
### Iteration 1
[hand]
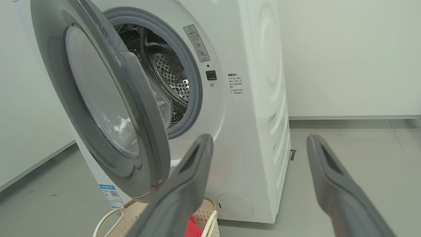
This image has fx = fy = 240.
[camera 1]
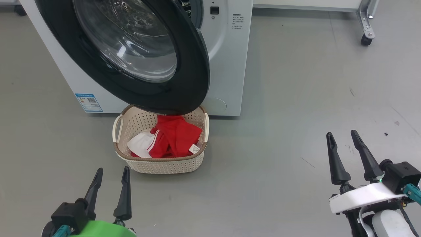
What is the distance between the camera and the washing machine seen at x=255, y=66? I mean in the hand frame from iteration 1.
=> approximately 52.3 cm

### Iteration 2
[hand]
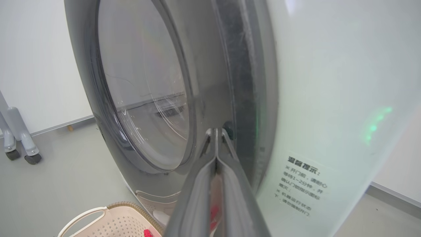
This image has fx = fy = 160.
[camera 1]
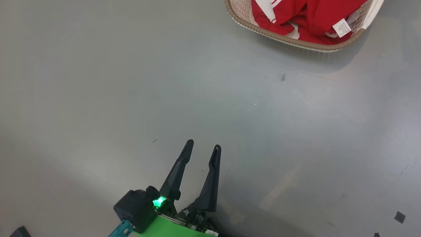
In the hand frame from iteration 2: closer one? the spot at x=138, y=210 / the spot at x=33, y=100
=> the spot at x=138, y=210

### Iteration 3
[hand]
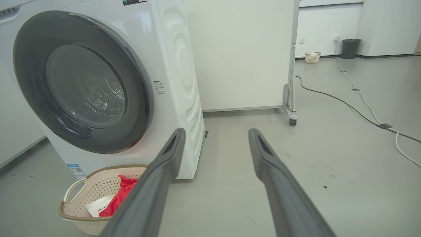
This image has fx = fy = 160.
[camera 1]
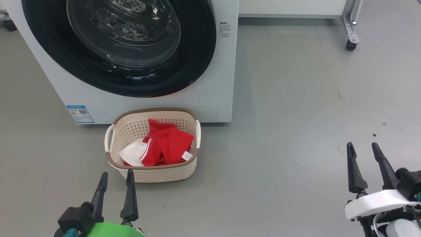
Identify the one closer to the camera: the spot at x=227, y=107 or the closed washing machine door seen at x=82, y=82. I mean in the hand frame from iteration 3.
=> the closed washing machine door seen at x=82, y=82
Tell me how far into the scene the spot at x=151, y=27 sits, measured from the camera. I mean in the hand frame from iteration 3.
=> approximately 42.0 cm
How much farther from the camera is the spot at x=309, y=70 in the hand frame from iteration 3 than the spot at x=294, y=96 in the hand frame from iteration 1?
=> 108.5 cm
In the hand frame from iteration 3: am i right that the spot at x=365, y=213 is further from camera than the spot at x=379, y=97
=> no
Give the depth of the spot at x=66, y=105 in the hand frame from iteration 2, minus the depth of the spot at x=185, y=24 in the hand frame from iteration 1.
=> 34.2 cm
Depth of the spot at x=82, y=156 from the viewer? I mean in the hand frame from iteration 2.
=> approximately 79.2 cm
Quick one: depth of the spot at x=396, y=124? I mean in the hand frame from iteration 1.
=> approximately 97.8 cm
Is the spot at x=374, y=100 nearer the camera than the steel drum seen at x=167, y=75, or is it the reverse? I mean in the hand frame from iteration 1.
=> the steel drum seen at x=167, y=75
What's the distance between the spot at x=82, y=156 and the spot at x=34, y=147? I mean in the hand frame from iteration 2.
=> approximately 24.1 cm
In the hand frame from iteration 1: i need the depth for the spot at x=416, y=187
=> approximately 62.8 cm
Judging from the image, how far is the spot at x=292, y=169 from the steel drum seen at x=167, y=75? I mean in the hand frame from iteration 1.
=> approximately 57.4 cm
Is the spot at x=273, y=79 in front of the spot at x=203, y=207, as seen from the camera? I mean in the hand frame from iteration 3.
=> no
